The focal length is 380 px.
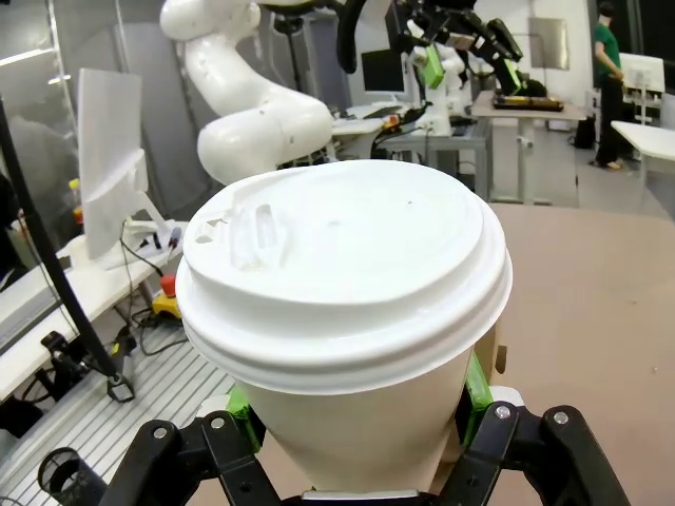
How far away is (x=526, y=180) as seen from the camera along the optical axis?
1.935 m

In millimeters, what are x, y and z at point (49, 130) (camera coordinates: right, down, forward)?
(-2195, -1000, 2213)

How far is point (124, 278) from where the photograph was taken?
0.810 m

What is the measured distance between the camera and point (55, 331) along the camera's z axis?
0.638m

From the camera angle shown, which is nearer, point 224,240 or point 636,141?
point 224,240

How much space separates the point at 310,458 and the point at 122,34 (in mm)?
3917

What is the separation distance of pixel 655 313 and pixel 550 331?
166mm

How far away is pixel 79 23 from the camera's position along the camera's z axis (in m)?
2.251

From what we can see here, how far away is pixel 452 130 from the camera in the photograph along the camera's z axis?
2068 millimetres

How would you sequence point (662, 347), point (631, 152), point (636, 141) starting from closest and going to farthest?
1. point (662, 347)
2. point (636, 141)
3. point (631, 152)

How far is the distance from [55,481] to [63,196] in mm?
2773

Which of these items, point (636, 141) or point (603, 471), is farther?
point (636, 141)

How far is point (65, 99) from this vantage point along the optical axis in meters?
2.303

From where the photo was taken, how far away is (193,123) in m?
3.704

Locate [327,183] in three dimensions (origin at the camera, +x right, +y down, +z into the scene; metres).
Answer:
(-0.003, -0.021, 0.104)

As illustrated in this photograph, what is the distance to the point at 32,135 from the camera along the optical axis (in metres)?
2.087

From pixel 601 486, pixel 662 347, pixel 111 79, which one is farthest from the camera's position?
pixel 111 79

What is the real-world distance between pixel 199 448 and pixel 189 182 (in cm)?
410.8

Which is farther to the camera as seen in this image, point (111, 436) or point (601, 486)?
point (111, 436)

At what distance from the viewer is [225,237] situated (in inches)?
3.37

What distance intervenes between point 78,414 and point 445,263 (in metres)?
0.776

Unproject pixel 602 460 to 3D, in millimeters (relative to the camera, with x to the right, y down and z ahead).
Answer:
(64, 48, 68)

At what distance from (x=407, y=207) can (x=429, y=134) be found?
80.51 inches
